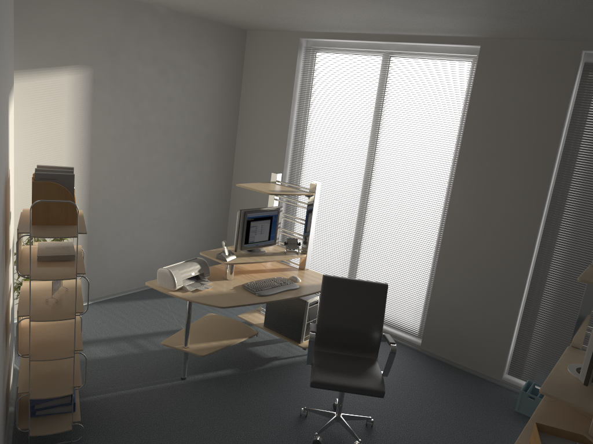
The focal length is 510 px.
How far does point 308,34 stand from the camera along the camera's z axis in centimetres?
554

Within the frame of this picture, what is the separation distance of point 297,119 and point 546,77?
2.67 metres

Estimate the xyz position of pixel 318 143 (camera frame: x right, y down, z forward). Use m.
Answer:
(0.25, -0.89, 5.84)

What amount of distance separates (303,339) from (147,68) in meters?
3.07

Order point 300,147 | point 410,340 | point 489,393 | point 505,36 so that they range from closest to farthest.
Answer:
point 505,36 < point 489,393 < point 410,340 < point 300,147

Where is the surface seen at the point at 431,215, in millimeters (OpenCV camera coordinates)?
(1344, -66, 5103)

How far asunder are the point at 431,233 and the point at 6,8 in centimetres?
385

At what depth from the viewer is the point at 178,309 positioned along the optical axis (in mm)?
5375

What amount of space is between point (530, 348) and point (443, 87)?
253 cm

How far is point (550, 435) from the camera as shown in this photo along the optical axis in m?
2.58

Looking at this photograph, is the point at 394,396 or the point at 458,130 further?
the point at 458,130

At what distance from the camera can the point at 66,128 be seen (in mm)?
4630

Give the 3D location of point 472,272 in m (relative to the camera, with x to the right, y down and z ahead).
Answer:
(1.62, 0.47, 4.72)

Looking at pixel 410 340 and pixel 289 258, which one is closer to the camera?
pixel 289 258

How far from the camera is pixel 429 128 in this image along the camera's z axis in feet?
16.5

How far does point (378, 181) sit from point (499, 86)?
4.80ft

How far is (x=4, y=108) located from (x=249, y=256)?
233cm

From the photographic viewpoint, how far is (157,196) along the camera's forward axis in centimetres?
561

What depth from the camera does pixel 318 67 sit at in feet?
18.3

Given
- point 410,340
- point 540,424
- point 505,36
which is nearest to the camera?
point 540,424

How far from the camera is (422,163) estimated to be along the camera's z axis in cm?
510

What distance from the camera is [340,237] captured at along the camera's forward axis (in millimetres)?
5649
